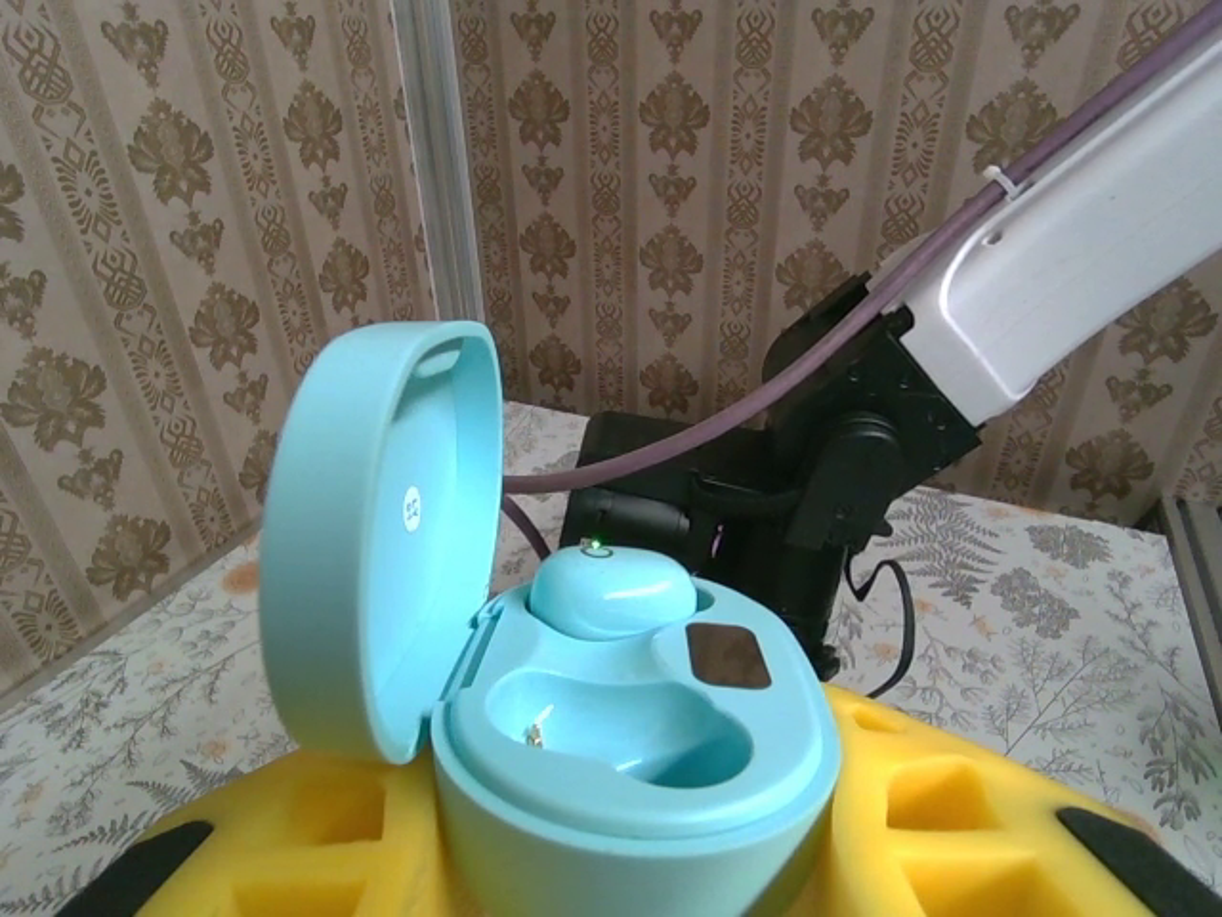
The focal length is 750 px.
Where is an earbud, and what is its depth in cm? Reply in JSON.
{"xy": [592, 591], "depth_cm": 8.7}
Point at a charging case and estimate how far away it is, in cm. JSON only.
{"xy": [634, 784], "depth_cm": 6.1}
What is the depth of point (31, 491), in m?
0.501
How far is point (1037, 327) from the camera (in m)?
0.250
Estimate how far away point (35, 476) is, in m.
0.502
